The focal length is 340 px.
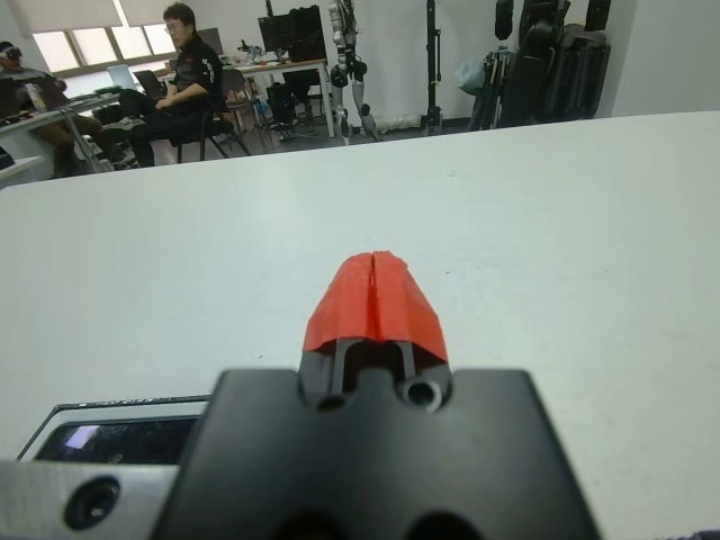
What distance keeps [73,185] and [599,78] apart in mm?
2392

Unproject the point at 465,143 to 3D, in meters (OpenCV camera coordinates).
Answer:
(0.166, -0.260, 0.589)

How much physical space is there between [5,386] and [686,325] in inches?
17.42

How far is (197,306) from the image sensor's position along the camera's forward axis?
27.1cm

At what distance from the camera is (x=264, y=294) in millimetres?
275

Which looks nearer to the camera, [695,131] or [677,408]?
[677,408]

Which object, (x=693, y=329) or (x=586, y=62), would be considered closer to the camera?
(x=693, y=329)

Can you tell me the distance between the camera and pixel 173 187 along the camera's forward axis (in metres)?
0.56

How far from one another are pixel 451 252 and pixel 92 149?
3.48 meters

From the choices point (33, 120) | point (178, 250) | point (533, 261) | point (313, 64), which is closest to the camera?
point (533, 261)

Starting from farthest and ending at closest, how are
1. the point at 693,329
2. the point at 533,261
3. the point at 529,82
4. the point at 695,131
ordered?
the point at 529,82 → the point at 695,131 → the point at 533,261 → the point at 693,329

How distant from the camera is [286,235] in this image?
0.36 metres

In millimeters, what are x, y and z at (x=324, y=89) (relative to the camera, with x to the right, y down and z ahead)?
(-419, -1829, 3035)

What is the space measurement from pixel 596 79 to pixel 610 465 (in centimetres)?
239.4

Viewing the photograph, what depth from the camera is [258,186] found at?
0.51 m

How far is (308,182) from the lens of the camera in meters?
0.50

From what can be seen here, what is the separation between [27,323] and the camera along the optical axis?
0.913 feet

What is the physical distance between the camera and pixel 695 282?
232 millimetres

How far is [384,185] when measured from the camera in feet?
1.50

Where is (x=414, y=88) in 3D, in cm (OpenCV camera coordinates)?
(37.1, -172.4, 284.5)

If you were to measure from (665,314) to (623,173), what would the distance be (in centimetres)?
27.5

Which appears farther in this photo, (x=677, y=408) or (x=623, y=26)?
(x=623, y=26)

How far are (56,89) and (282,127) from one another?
5.743 feet
